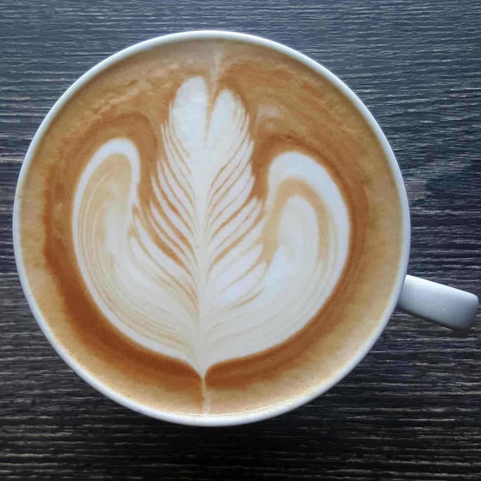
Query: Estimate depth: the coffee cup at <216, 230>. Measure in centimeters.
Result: 20.0
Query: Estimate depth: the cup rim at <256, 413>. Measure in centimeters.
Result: 19.9
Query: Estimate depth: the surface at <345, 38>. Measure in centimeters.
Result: 23.6
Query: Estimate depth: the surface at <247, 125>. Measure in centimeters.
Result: 19.9
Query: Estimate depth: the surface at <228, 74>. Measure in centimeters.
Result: 19.9
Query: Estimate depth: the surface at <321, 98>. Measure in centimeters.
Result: 19.9
